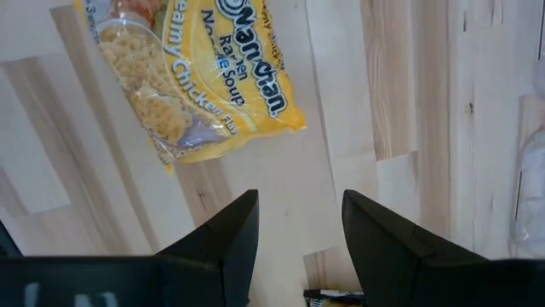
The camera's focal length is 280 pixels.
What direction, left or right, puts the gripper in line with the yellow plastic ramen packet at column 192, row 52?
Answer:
Left
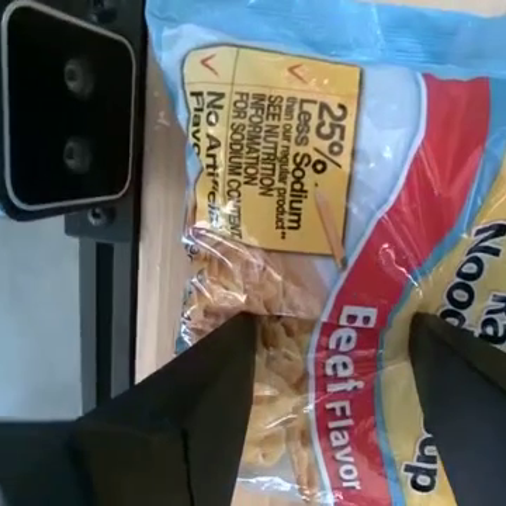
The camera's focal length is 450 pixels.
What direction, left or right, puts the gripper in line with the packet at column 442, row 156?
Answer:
Right
